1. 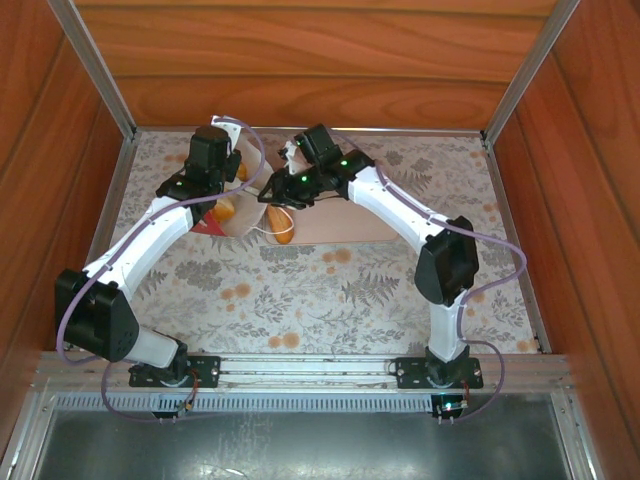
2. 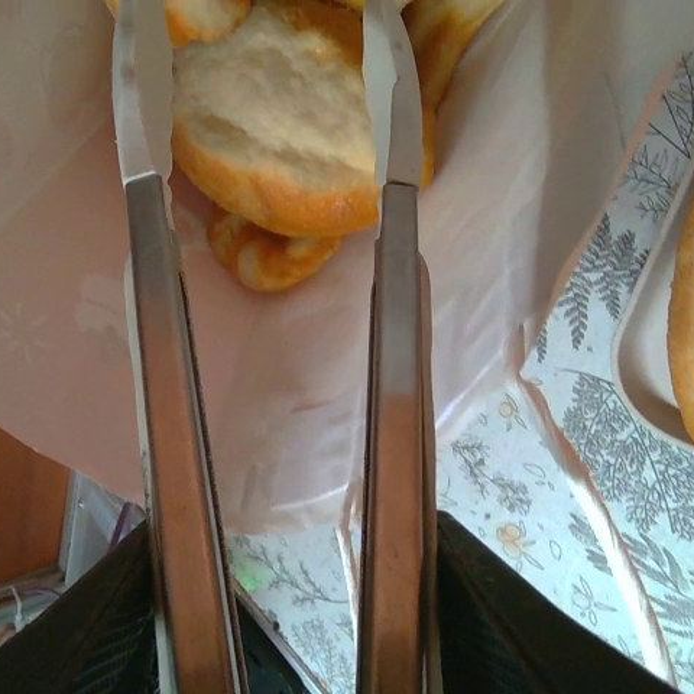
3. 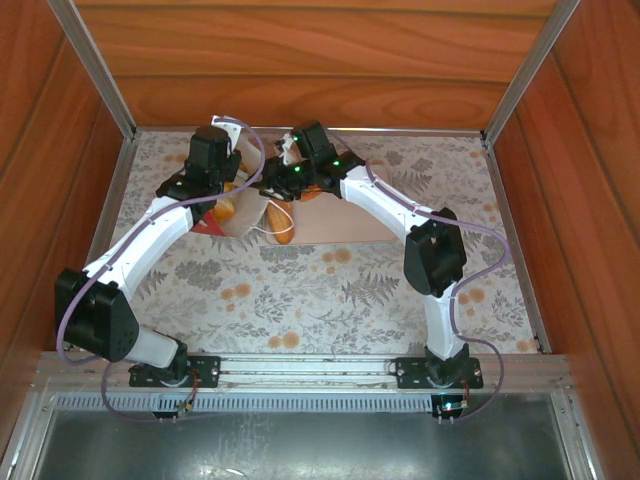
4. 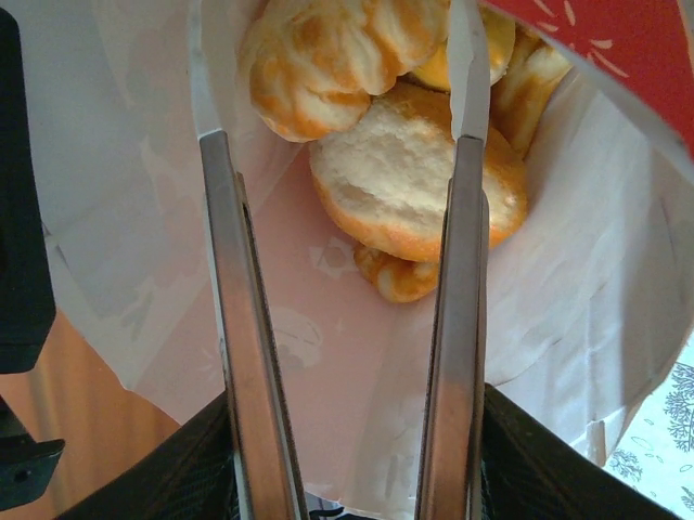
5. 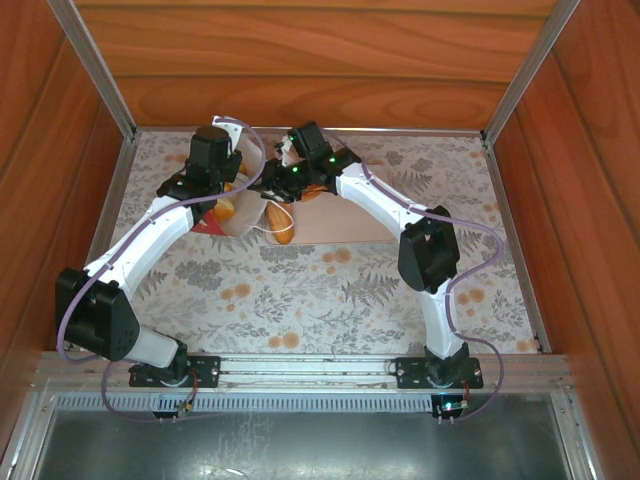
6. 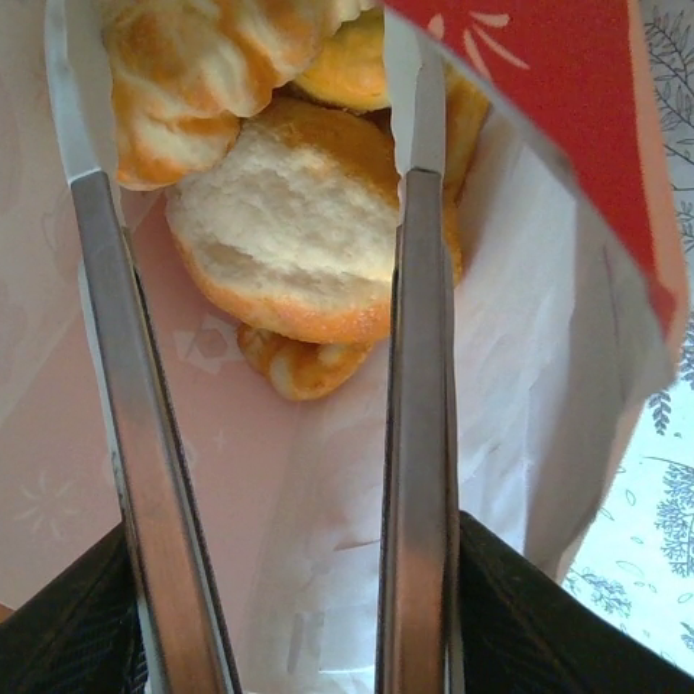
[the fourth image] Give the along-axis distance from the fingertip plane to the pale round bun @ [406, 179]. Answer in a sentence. The approach depth from the fingertips to the pale round bun @ [406, 179] is about 12.3 cm.
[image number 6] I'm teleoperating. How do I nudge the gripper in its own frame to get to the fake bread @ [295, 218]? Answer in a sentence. The hand-frame displacement from the fingertips to the fake bread @ [295, 218] is 0.2 cm right, 2.7 cm up and 11.7 cm forward.
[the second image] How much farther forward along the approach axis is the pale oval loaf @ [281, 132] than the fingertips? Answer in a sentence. The forward distance from the fingertips along the tool axis to the pale oval loaf @ [281, 132] is 14.9 cm.
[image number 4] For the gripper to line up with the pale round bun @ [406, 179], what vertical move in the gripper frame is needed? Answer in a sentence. Viewed through the wrist-mounted camera, the pale round bun @ [406, 179] is displaced vertically from the gripper's boresight by 1.8 cm up.
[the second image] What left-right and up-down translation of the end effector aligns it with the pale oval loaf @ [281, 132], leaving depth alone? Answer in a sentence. To line the gripper up with the pale oval loaf @ [281, 132], it should move 0.3 cm left and 5.1 cm up.
